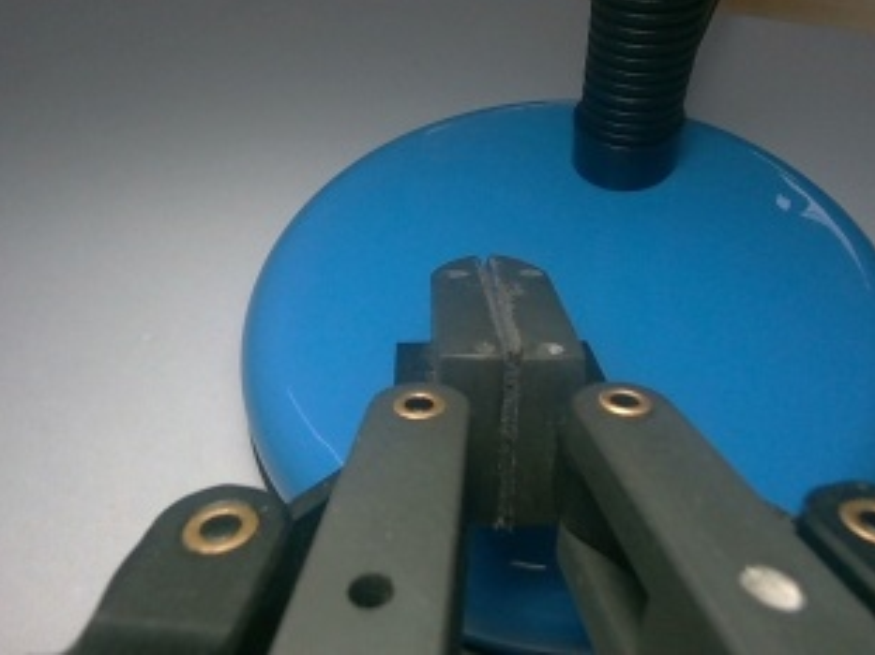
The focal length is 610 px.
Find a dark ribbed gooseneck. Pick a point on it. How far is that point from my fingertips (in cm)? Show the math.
Where the fingertips would meet: pixel (489, 352), depth ~ 11.2 cm
Dark ribbed gooseneck: pixel (651, 15), depth ~ 11.4 cm
Forward = object depth - fingertip depth = 11.4 - 11.2 = 0.2 cm
Right of the fingertips ~ 3.0 cm
Down from the fingertips ~ -6.3 cm
Distance = sqrt(forward**2 + right**2 + down**2) = sqrt(0.2**2 + 3.0**2 + (-6.3)**2) = 7.0 cm
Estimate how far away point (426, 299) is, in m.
0.126
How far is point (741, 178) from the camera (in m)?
0.140
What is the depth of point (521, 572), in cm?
8.8
